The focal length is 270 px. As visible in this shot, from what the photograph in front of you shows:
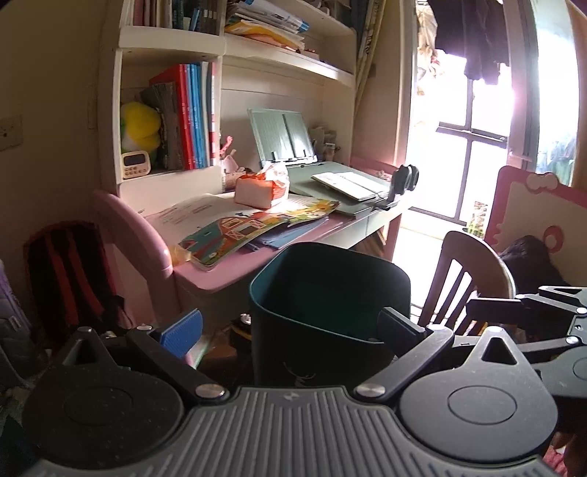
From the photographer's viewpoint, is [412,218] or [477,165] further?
[412,218]

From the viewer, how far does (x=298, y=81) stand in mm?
1114

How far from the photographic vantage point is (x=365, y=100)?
1222mm

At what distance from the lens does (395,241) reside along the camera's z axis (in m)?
1.329

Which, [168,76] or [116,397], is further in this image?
[168,76]

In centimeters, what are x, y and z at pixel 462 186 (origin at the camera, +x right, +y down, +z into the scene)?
(176.3, -57.9, 239.7)

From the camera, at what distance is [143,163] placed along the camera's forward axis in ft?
1.902

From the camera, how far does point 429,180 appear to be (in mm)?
2584

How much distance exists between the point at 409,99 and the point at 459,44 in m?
0.676

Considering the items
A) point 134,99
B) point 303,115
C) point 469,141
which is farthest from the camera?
point 469,141

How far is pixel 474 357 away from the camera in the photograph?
2.58 inches

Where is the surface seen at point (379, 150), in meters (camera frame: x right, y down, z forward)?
(0.445, -0.469, 1.284)

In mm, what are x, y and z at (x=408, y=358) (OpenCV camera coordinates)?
(36, 35, 73)

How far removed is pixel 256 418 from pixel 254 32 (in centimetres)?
88.5

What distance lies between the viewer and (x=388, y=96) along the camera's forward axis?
1.165m

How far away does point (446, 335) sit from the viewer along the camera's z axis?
85mm

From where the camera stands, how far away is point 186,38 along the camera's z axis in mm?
505

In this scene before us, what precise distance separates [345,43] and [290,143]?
0.670 m

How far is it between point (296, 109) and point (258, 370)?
3.697 ft

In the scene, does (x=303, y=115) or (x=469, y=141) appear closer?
(x=303, y=115)

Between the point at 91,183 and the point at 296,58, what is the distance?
0.799 meters

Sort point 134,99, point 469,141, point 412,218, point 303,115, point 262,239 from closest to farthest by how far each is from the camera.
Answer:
1. point 262,239
2. point 134,99
3. point 303,115
4. point 469,141
5. point 412,218

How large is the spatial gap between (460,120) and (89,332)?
296.3 cm
